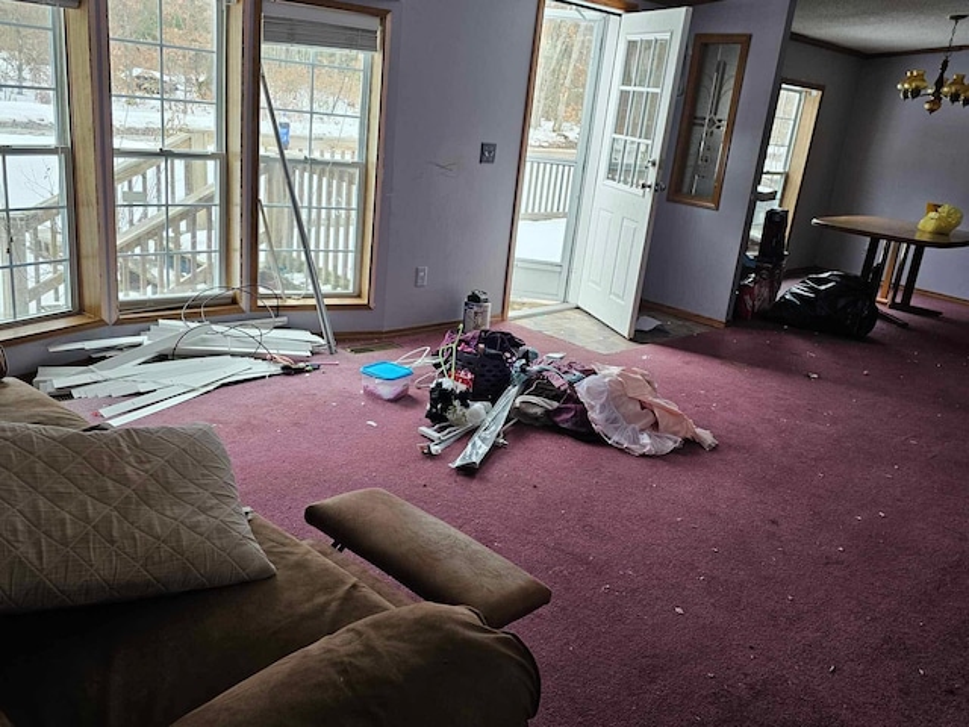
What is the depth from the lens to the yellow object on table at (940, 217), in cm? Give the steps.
Opposite edges: (919, 220), (963, 219)
Real span across the view ≈ 32.7 cm
Span in the image = √((963 - 919)² + (220 - 219)²) = 44 px
Focal length ≈ 780 px
Depth = focal length · real span / span in the image = 780 · 32.7 / 44 = 579.7 cm
